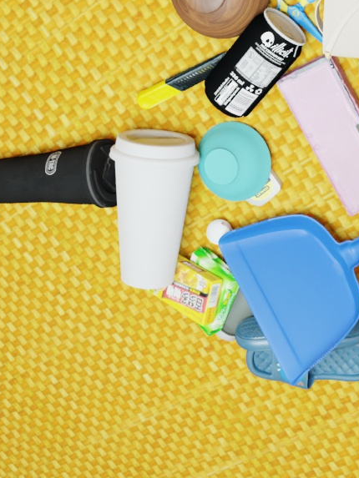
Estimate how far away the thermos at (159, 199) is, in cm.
114.4
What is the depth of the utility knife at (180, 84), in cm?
112.2
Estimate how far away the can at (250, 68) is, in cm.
105.9
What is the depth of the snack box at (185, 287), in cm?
120.7
